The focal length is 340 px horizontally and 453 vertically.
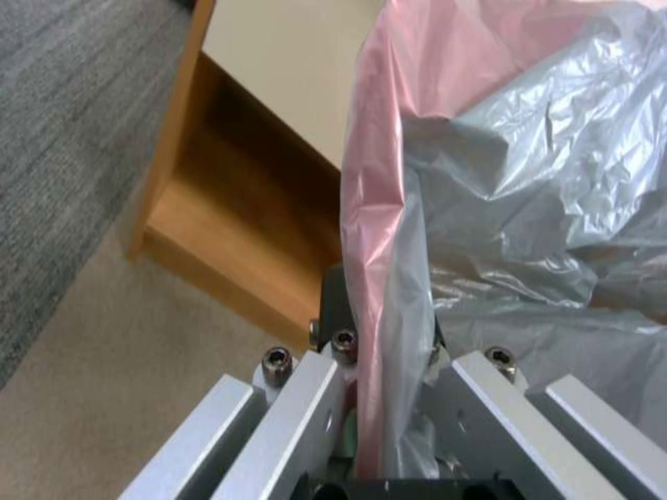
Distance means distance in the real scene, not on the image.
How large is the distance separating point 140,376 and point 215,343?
0.330 ft

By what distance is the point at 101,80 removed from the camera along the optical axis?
1.827ft

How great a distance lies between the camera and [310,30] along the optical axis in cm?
26.9

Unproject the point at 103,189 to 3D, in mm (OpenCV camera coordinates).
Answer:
(-331, -67, 484)

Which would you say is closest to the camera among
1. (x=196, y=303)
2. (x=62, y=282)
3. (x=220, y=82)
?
(x=62, y=282)

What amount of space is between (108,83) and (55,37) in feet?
0.281

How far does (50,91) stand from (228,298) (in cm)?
35.0

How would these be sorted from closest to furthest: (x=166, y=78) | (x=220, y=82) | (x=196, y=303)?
(x=196, y=303) < (x=220, y=82) < (x=166, y=78)

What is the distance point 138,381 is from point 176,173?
214mm

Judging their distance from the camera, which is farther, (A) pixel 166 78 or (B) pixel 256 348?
(A) pixel 166 78

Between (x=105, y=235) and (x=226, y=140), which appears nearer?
(x=105, y=235)

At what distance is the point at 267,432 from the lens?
2.86 inches

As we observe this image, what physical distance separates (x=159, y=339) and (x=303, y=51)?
33.9cm

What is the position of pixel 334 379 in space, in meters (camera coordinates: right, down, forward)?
(0.000, 0.025, 0.089)

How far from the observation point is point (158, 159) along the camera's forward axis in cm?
36.8

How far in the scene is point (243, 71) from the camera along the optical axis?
295 millimetres

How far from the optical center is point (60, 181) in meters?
0.454

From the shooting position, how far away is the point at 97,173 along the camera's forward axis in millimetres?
488

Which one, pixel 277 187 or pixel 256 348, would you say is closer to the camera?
pixel 256 348

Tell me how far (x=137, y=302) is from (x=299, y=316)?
219 millimetres

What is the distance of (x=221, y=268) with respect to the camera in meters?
0.464

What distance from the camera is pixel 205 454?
6.9cm

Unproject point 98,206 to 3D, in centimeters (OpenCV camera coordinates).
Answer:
(-32.9, -4.7, 47.0)
